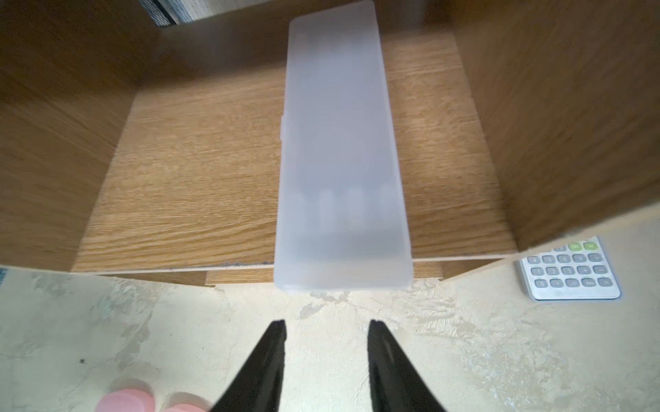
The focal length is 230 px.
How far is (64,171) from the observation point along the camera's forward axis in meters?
0.183

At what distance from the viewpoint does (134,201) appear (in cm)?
19.1

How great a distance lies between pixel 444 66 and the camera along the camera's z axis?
0.170 metres

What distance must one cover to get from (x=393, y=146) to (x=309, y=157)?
0.049 meters

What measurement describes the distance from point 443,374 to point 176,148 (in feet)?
1.113

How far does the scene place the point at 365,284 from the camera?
110mm

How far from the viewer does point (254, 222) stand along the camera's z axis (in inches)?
6.37

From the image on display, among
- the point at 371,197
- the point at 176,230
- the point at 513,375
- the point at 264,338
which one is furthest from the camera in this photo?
the point at 513,375

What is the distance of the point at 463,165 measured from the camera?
0.142m

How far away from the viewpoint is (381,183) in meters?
0.125

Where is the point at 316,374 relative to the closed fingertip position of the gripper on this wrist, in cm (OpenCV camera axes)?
(-1.2, 13.6, 17.8)

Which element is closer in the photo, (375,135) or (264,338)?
(264,338)

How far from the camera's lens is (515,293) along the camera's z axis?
0.862 ft

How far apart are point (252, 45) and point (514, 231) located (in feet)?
0.850

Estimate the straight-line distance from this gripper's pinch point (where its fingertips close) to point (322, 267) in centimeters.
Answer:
3.0

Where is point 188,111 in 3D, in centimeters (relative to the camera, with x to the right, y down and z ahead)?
(-12.7, -8.1, 21.4)

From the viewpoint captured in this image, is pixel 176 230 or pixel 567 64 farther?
pixel 176 230

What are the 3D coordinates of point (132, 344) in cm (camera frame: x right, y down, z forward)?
(-27.8, 18.7, 33.2)

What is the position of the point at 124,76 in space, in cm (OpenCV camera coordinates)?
(-20.0, -11.9, 22.9)

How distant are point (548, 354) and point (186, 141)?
405 mm

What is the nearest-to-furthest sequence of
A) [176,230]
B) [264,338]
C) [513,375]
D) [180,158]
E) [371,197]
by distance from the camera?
[264,338] → [371,197] → [176,230] → [180,158] → [513,375]

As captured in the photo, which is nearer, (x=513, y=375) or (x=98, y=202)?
(x=98, y=202)

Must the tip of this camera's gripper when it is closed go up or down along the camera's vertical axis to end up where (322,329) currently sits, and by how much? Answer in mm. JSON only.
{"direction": "down", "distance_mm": 94}

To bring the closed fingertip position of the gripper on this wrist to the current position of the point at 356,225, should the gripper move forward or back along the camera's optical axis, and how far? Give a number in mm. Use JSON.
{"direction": "forward", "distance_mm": 25}

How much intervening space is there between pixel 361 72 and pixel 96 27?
0.809 feet

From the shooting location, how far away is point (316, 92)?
15.7cm

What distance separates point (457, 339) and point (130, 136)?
0.390 meters
